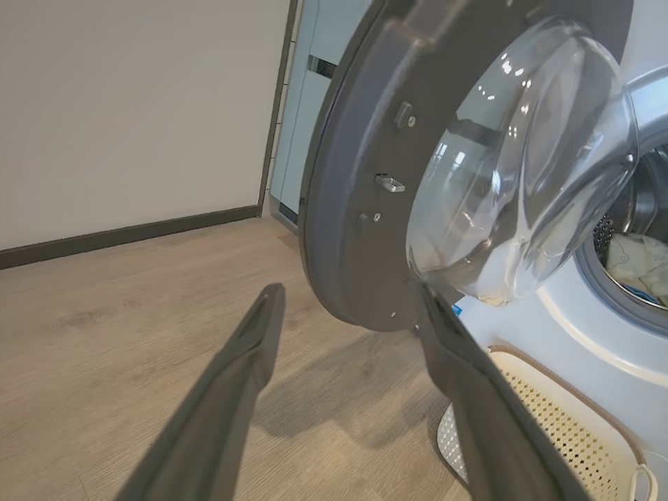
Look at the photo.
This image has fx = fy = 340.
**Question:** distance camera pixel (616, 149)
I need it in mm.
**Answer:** 311 mm.

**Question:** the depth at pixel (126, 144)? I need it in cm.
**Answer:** 74.7 cm.

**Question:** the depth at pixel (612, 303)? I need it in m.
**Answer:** 0.519 m.

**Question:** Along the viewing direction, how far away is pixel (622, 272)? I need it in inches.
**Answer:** 23.6 in.

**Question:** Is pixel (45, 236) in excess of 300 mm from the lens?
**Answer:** Yes.

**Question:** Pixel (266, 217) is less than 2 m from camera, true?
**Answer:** Yes.

